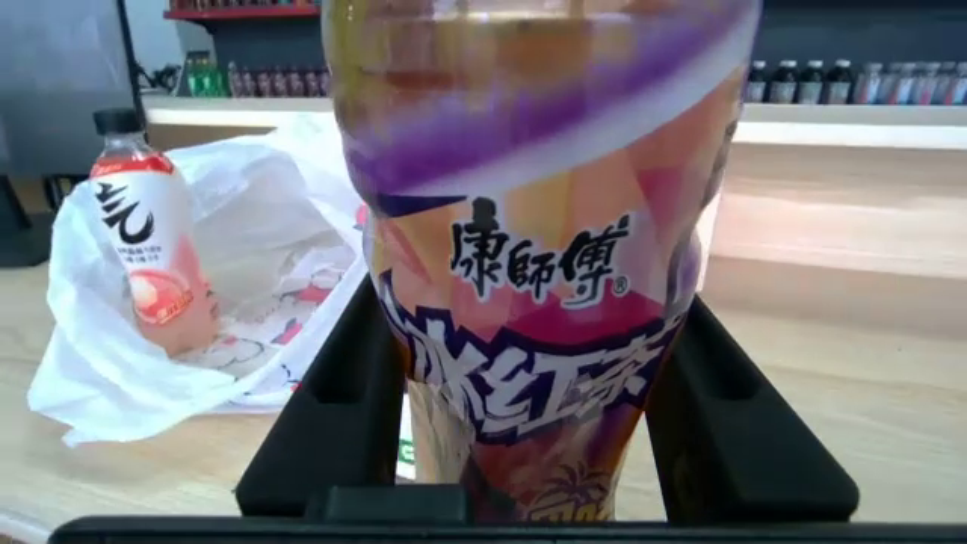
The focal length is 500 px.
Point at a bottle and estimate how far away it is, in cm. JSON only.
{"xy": [142, 195], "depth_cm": 37.7}
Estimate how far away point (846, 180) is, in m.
0.505
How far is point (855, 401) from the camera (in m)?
0.364
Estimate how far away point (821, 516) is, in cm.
6.4
